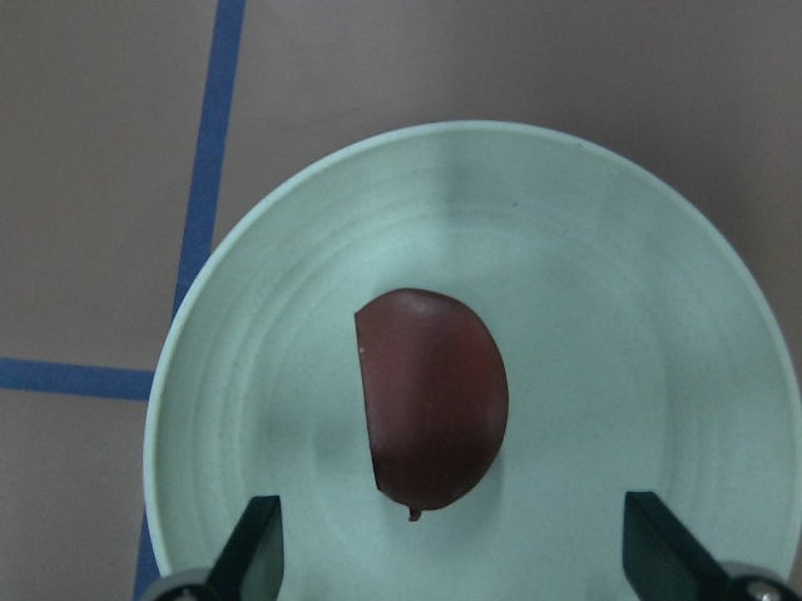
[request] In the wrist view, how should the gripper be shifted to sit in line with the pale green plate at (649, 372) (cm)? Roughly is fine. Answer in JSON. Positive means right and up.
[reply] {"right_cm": 7, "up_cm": 3}
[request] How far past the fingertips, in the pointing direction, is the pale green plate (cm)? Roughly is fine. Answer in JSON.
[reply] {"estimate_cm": 4}
